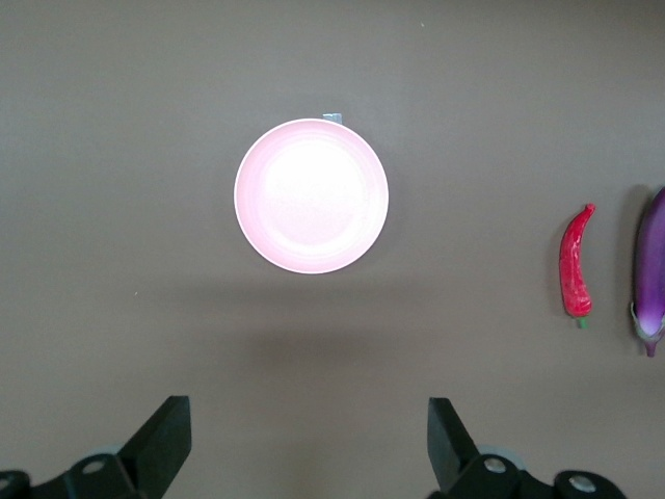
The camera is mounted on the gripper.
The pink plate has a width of 19.8cm.
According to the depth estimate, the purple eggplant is 56.1cm from the camera.
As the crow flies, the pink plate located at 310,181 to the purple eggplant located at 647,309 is 50.5cm.
